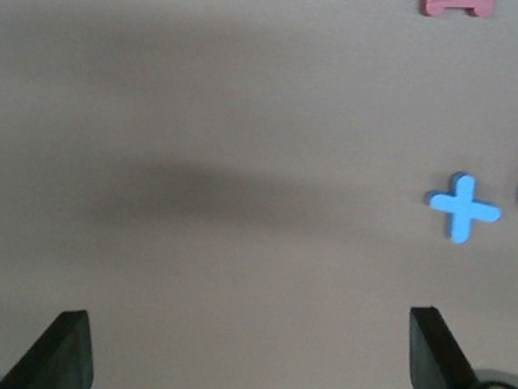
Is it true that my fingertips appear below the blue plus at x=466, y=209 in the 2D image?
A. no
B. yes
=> B
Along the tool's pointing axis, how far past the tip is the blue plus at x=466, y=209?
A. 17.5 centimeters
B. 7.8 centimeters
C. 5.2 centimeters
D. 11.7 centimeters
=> D
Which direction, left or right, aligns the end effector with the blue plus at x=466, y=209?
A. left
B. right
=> B
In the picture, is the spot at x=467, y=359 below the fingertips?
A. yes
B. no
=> A
